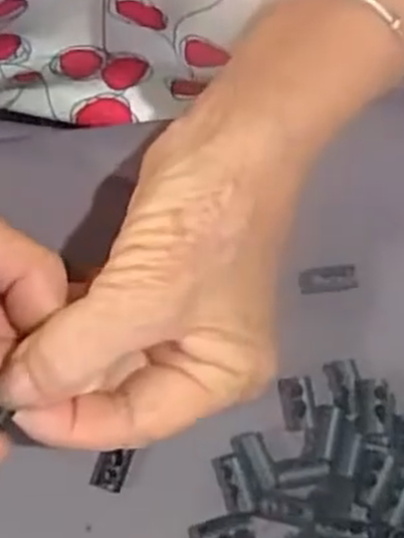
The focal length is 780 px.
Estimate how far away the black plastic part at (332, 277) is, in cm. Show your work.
Edge pixels: (298, 282), (357, 277)
Real size ~ 2.2 cm
Size in the image = sqrt((357 - 298)**2 + (282 - 277)**2) = 59 px
Distance = focal length * real size / size in the image = 780 * 2.2 / 59 = 29.1 cm
